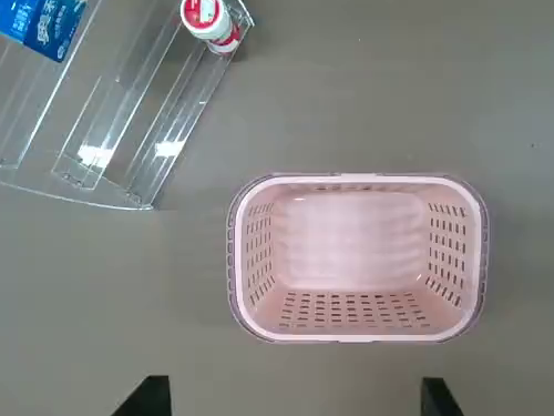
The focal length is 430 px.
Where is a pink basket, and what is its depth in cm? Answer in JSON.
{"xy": [349, 257], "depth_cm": 66.7}
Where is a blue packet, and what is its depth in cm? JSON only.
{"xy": [37, 8], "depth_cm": 38.1}
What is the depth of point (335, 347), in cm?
69.4
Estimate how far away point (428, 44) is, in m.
0.627
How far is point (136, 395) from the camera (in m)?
0.124
